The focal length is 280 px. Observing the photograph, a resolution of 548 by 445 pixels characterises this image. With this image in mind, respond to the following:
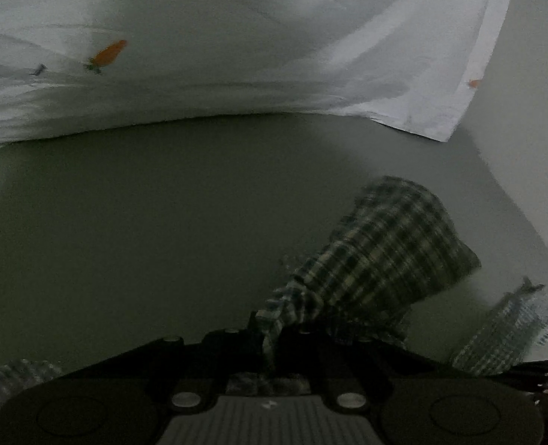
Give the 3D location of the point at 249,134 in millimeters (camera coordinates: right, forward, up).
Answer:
(-38, 428, 140)

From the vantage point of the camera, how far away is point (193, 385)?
0.203 ft

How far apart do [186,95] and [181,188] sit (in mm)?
216

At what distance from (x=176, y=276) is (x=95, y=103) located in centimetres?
36.2

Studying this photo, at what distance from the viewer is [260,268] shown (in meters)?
0.261

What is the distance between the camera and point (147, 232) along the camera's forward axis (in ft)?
0.863

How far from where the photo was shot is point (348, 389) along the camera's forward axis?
0.061 m

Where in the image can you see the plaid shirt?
[378, 258]

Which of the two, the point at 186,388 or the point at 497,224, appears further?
the point at 497,224

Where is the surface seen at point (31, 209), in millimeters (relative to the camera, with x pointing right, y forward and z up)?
(-297, 248, 24)

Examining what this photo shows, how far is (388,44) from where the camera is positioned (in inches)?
17.49

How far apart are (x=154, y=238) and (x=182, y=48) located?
310 millimetres

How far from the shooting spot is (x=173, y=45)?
1.155 ft

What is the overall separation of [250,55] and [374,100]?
311mm

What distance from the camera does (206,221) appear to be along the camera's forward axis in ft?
0.946

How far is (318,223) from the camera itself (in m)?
0.318

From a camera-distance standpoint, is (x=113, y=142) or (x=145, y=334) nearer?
(x=145, y=334)

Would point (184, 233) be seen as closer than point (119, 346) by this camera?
No
